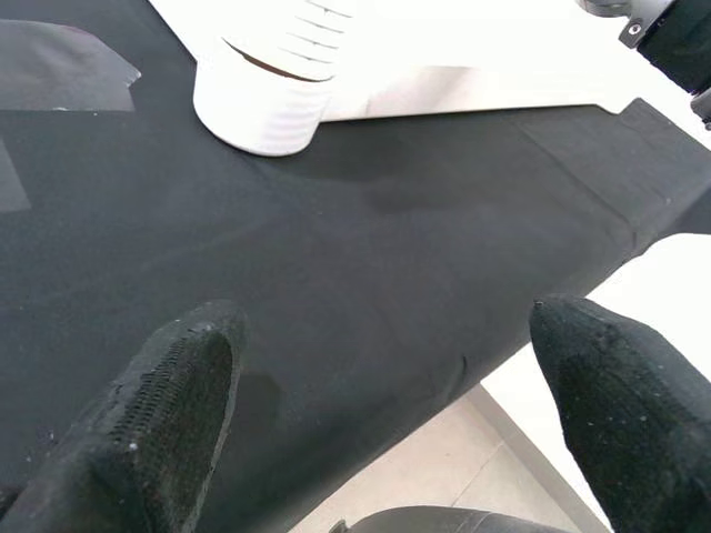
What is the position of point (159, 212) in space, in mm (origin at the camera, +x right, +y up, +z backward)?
(-85, 24, -196)

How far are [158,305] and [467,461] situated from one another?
0.99 metres

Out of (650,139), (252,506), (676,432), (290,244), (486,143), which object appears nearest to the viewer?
(676,432)

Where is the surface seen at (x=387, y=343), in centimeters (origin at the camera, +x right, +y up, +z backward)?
(1.3, -3.4, -20.7)

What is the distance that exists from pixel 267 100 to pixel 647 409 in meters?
0.20

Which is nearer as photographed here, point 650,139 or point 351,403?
point 351,403

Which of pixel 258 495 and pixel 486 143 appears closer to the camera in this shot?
pixel 258 495

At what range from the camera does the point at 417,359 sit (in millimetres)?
210

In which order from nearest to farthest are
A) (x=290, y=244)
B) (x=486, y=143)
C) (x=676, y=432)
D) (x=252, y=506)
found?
(x=676, y=432)
(x=252, y=506)
(x=290, y=244)
(x=486, y=143)

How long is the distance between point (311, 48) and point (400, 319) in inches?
5.06

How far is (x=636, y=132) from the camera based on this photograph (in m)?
0.60

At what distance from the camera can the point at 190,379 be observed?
0.237ft

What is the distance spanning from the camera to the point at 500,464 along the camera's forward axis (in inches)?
41.57

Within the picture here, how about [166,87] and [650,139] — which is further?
[650,139]

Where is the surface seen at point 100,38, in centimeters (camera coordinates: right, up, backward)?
(-14.1, 12.7, -24.9)

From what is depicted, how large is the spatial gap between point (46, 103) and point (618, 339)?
241 millimetres

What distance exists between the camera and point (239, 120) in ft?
0.74

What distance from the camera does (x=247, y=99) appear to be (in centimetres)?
21.6

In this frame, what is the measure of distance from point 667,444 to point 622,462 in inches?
0.40

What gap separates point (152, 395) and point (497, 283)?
234 mm

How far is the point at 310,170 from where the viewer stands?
0.839 ft

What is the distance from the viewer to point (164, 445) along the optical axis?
0.07 m

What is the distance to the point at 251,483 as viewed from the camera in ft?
0.49
